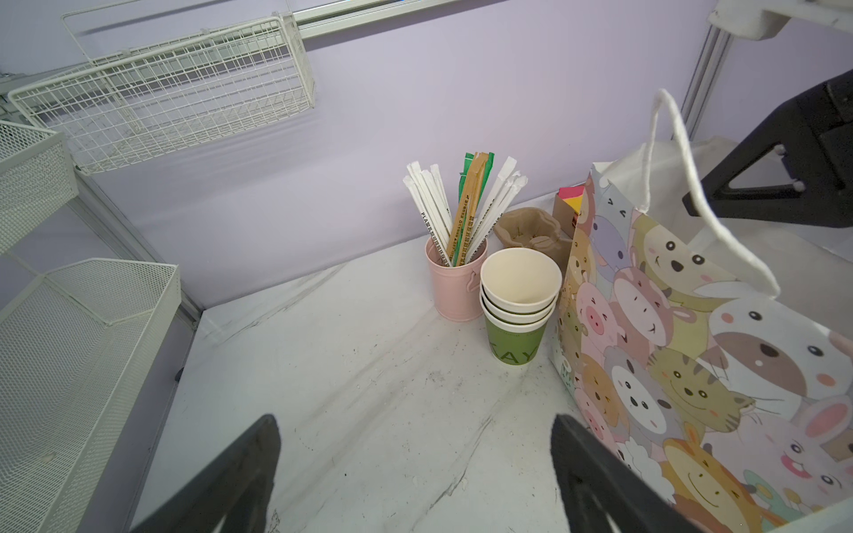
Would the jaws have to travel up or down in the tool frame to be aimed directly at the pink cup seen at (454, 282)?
It's down in the gripper's frame.
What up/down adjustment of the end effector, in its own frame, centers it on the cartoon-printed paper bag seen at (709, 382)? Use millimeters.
It's 50 mm down.
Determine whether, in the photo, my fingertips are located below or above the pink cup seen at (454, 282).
In the photo, the fingertips are below the pink cup seen at (454, 282).
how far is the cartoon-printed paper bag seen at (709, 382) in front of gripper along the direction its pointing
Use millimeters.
Close to 64 mm.
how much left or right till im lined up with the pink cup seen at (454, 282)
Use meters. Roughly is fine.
0.06 m right, approximately.
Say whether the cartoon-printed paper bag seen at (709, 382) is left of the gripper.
No.
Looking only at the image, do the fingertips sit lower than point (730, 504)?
No.
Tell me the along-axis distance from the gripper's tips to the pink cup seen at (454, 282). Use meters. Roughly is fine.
I'd say 0.31 m.
